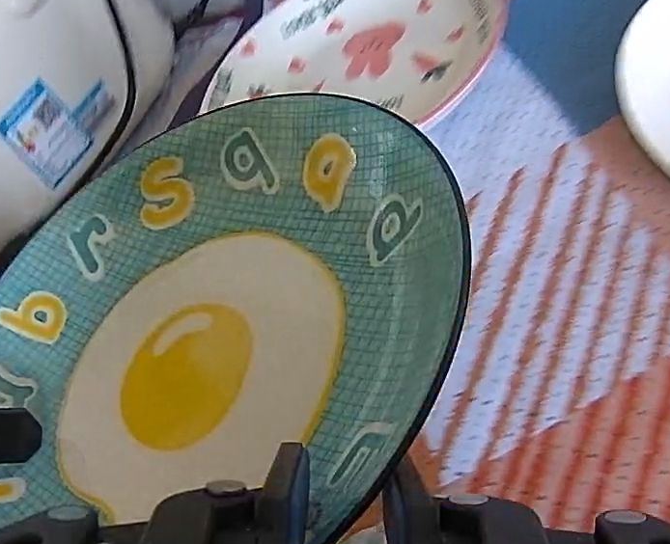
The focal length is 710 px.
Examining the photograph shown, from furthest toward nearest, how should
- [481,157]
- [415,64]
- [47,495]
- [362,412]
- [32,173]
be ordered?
[32,173]
[415,64]
[481,157]
[47,495]
[362,412]

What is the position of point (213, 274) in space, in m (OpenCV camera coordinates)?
(-0.037, 0.001, 0.216)

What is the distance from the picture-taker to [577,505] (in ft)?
0.77

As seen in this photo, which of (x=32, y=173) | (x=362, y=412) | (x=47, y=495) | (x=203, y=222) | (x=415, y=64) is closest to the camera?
(x=362, y=412)

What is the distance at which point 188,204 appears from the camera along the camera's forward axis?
0.754 feet

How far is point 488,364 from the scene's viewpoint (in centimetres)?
28.7

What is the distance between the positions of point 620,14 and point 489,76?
0.09 m

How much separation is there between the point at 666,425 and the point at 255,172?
0.555 ft

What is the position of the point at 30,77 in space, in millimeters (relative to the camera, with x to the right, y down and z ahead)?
(-206, -134, 444)

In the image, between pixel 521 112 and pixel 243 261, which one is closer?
pixel 243 261

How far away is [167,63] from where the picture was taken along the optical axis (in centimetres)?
54.7

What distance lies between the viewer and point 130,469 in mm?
189

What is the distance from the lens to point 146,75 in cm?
52.5

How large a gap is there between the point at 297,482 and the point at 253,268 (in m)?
0.10

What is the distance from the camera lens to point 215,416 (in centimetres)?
18.7

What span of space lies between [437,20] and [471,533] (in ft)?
1.29

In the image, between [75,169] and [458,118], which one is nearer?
[458,118]

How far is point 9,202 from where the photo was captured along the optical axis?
18.53 inches

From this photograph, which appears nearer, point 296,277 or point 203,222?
point 296,277

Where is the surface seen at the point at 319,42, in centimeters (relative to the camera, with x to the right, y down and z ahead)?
(-1.1, -15.8, 47.8)

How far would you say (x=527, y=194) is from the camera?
12.90 inches

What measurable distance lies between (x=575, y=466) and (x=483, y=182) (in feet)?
0.50

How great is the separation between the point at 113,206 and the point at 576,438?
0.19 meters
